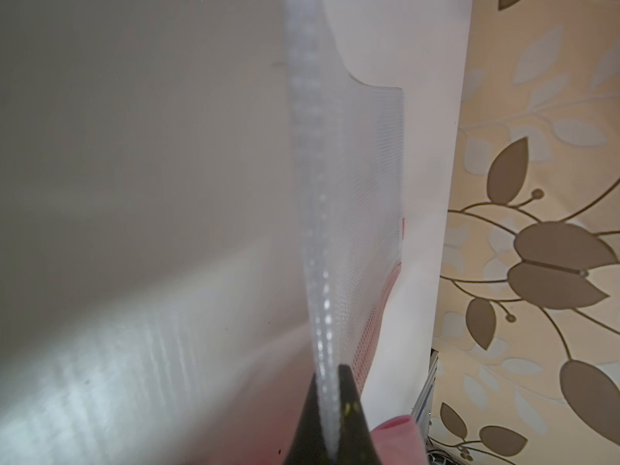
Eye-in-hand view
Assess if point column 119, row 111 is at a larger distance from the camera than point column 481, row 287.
No

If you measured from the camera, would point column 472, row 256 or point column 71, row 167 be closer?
point column 71, row 167

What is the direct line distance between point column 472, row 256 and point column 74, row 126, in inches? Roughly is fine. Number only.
23

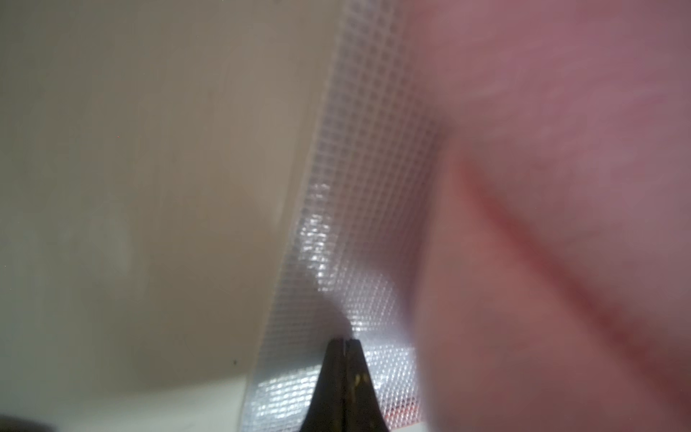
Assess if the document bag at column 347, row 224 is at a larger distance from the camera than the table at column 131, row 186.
Yes

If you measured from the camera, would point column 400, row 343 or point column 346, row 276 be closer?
point column 346, row 276

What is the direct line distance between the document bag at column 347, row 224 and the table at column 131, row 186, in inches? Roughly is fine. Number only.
2

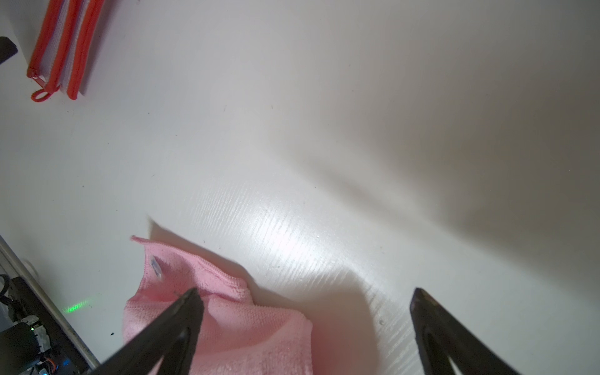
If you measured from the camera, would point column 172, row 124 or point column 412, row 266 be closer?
point column 412, row 266

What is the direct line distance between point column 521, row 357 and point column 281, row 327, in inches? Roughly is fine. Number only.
6

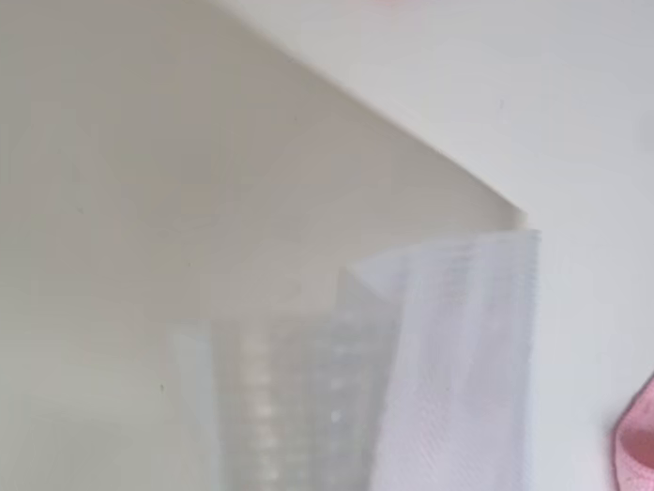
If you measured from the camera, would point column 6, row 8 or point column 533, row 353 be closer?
point column 6, row 8

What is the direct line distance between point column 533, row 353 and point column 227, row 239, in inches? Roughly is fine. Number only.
5

